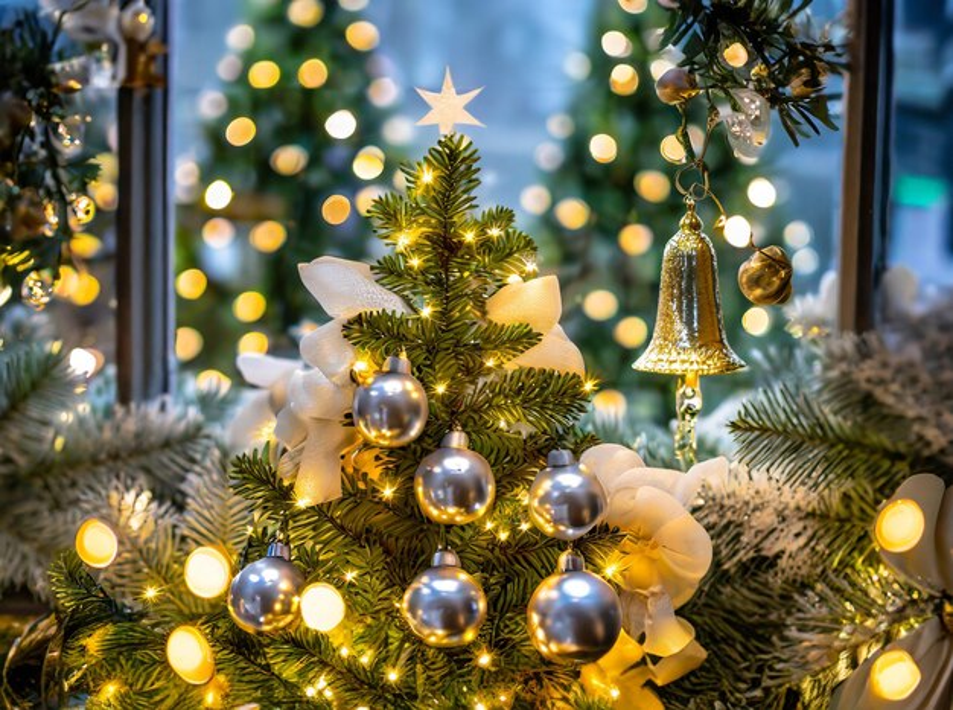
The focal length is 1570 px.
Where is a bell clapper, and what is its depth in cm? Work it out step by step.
Location: (687, 418)
Edge pixels: (684, 470), (690, 372)
Apparent span = √((690 - 684)² + (470 - 372)²) = 98 px
Actual span ≈ 5.1 cm
Depth = focal length · actual span / apparent span = 1570 · 5.1 / 98 = 81.7 cm
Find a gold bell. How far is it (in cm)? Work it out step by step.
Location: (688, 310)
Edge pixels: (688, 374), (690, 200)
Apparent span = √((690 - 688)² + (374 - 200)²) = 174 px
Actual span ≈ 9.2 cm
Depth = focal length · actual span / apparent span = 1570 · 9.2 / 174 = 83.0 cm
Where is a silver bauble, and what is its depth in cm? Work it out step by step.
Location: (574, 614)
Edge pixels: (571, 550), (574, 662)
Apparent span = √((574 - 571)² + (662 - 550)²) = 112 px
Actual span ≈ 4.7 cm
Depth = focal length · actual span / apparent span = 1570 · 4.7 / 112 = 65.9 cm
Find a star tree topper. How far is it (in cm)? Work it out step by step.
Location: (448, 105)
Edge pixels: (417, 122), (481, 90)
Apparent span = √((481 - 417)² + (122 - 90)²) = 72 px
Actual span ≈ 3.6 cm
Depth = focal length · actual span / apparent span = 1570 · 3.6 / 72 = 78.5 cm
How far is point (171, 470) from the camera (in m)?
1.003
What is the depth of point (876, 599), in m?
0.775
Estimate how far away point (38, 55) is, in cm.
92.2
